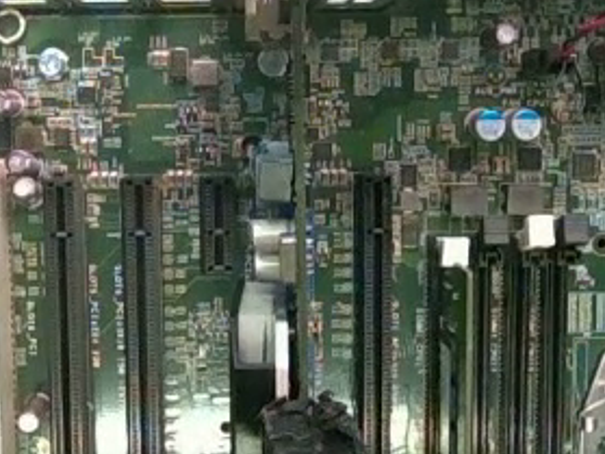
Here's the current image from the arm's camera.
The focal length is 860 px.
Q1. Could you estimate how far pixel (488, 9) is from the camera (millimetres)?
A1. 224

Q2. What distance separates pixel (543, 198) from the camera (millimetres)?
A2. 230

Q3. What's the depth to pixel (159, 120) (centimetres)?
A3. 22.4

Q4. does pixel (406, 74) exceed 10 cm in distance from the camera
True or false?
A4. True

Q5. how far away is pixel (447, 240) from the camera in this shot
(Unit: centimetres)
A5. 21.5

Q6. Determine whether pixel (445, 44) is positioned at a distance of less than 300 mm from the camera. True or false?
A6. True

